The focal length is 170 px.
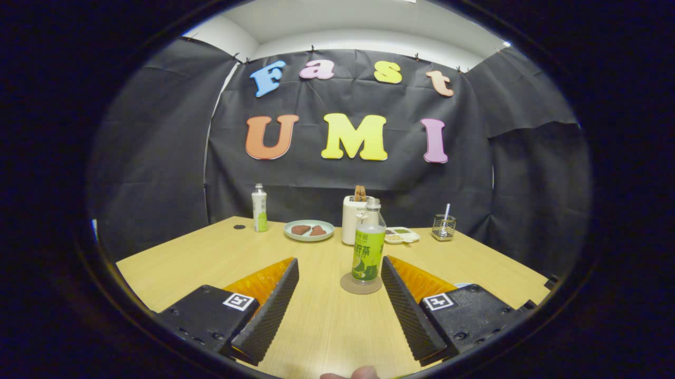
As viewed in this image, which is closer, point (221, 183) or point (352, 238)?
point (352, 238)

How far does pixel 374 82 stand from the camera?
775mm

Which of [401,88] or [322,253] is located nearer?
[322,253]

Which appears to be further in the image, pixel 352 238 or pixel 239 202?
pixel 239 202

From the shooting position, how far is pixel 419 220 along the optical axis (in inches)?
32.63

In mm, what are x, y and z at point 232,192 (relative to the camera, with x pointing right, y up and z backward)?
(-598, 2, -778)

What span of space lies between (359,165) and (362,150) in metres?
0.094

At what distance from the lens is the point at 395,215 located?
0.826 meters

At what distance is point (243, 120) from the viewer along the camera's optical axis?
30.20 inches

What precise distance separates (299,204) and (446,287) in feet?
2.564

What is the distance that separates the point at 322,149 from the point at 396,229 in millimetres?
547

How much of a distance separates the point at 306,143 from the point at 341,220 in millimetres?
469

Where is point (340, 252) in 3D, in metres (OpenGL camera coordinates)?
(-0.007, -0.203, -0.477)

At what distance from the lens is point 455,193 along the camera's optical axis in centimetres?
81.7

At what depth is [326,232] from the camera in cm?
60.9

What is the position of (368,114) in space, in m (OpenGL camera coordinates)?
(0.138, 0.473, -0.804)

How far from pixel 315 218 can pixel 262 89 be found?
0.958 meters

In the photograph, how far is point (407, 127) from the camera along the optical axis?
0.801 meters

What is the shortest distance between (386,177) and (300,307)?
730mm

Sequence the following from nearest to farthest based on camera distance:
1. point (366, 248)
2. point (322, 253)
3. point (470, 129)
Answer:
point (366, 248)
point (322, 253)
point (470, 129)

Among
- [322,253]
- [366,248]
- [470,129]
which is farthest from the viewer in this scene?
[470,129]

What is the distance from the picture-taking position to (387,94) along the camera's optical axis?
78.4cm

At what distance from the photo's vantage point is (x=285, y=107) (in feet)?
2.607
